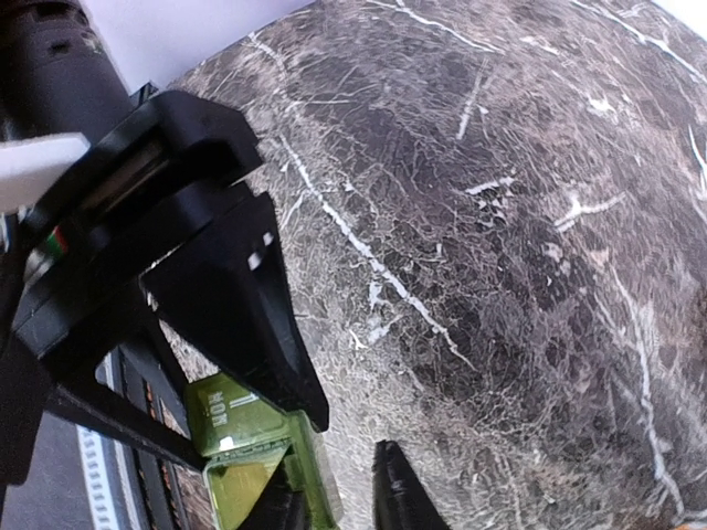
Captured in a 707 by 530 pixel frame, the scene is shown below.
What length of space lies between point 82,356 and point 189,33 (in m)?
0.572

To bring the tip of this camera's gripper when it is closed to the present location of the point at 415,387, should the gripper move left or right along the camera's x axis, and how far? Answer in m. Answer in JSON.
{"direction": "right", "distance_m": 0.046}

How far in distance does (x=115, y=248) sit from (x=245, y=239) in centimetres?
2.9

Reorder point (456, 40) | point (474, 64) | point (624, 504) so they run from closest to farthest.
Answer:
point (624, 504) < point (474, 64) < point (456, 40)

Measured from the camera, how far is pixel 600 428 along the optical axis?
181 millimetres

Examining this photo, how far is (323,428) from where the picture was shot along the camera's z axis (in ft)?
0.376

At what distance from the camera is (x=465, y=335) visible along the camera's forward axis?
0.768ft

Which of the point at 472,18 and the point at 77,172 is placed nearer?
the point at 77,172

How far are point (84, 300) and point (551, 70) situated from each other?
0.396 meters

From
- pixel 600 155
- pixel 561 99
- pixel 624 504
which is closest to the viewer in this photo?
pixel 624 504

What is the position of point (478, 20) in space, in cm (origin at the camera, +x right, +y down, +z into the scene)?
(15.5, -28.1, 35.2)

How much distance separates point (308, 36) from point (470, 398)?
0.451 m

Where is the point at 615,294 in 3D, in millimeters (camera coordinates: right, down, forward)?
(183, 19, 209)

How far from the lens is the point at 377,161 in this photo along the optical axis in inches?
12.23

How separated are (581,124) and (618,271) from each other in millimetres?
135

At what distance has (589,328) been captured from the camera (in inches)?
8.19

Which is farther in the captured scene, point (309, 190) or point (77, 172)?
point (309, 190)

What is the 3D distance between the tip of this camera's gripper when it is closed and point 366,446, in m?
0.147

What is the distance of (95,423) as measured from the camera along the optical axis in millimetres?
89

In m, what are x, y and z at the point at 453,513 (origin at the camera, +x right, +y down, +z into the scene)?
(0.067, 0.151, 0.190)

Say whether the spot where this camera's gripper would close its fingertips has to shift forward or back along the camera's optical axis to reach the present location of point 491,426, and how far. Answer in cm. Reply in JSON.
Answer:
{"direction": "forward", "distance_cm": 11.2}

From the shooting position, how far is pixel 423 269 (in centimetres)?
26.1

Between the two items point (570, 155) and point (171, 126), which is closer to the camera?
point (171, 126)

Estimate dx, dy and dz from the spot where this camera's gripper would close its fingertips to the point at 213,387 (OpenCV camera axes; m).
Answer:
(-0.045, -0.010, 0.028)

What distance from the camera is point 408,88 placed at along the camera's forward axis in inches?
13.19

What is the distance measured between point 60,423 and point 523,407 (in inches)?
17.32

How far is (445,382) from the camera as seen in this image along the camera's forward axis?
0.742 feet
